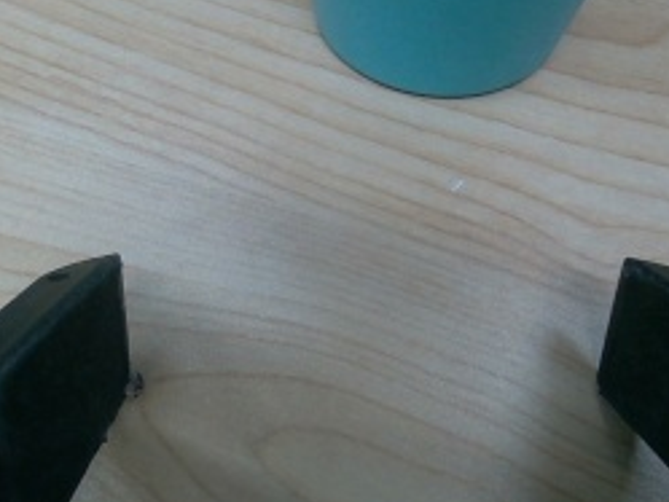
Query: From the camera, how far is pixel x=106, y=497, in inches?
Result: I'd estimate 3.5 in.
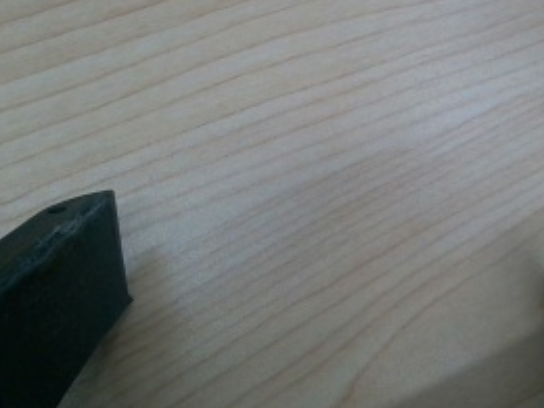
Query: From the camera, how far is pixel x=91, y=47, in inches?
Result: I'd estimate 5.0 in.
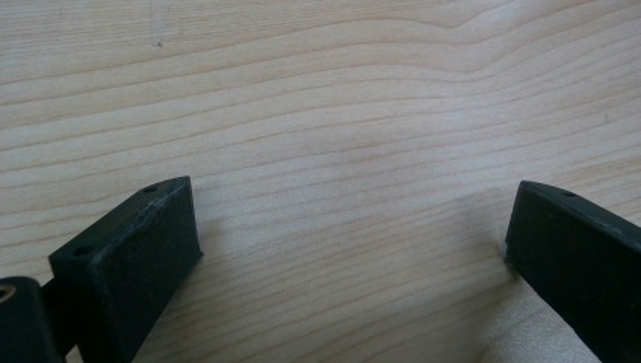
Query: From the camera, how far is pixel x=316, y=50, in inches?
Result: I'd estimate 5.2 in.
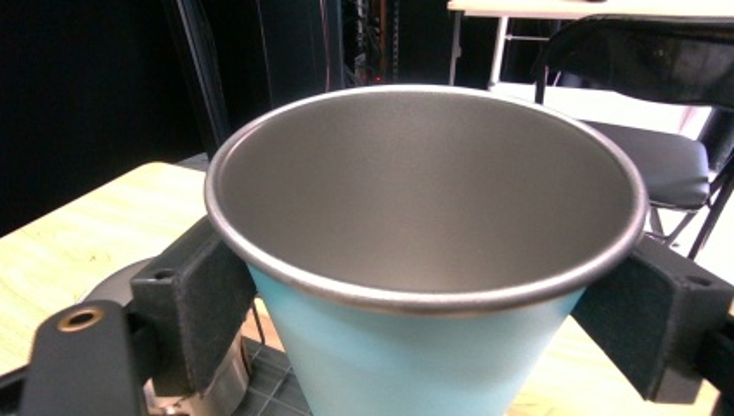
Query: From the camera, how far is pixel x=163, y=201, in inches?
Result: I'd estimate 20.2 in.
